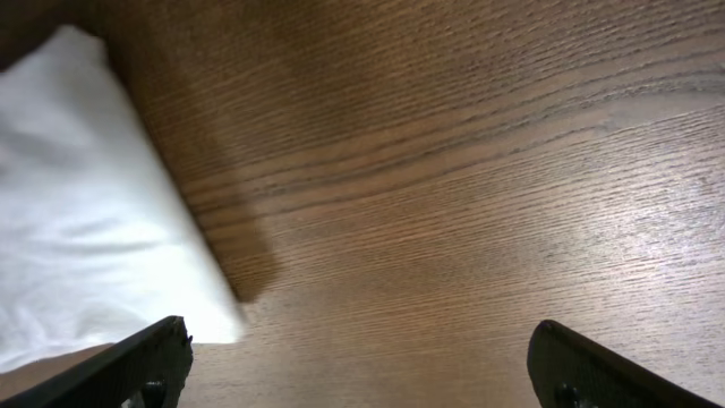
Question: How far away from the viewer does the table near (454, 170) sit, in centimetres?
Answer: 16.3 cm

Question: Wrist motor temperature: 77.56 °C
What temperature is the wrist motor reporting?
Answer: The wrist motor is reporting 77.56 °C.

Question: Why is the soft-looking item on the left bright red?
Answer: It isn't red; the item on the left is white.

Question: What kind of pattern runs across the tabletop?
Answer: Wavy wood grain

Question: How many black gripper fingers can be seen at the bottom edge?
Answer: Two

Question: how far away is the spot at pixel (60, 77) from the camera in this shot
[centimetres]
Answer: 17.2 cm

